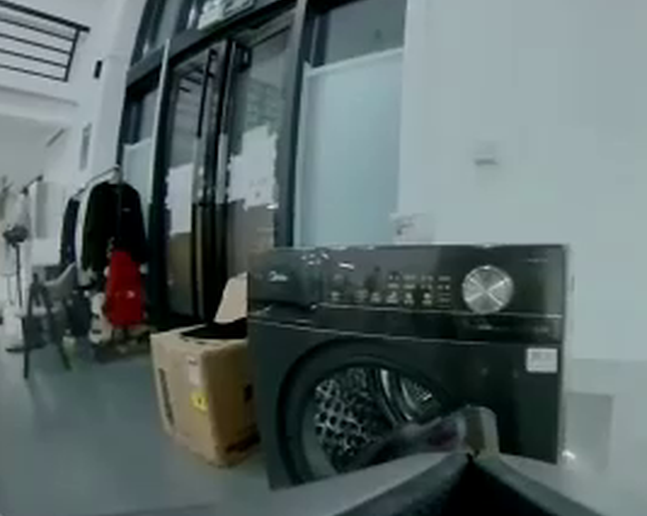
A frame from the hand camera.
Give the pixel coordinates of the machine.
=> (410, 352)
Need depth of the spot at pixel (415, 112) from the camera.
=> 150 cm
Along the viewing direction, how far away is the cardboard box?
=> 148 cm
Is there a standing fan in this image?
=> no
